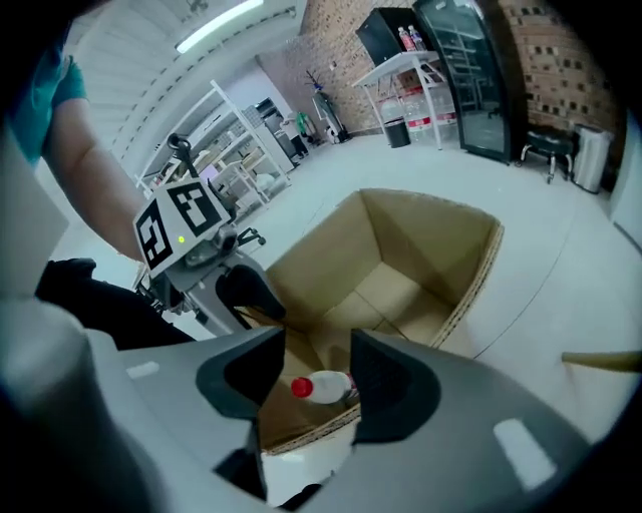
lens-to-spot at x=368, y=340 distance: 7.4 centimetres
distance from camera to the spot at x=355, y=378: 8.2 centimetres
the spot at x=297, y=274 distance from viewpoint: 28.6 centimetres
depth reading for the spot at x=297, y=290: 29.7 centimetres
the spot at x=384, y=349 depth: 6.2 centimetres
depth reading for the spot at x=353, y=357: 8.7 centimetres
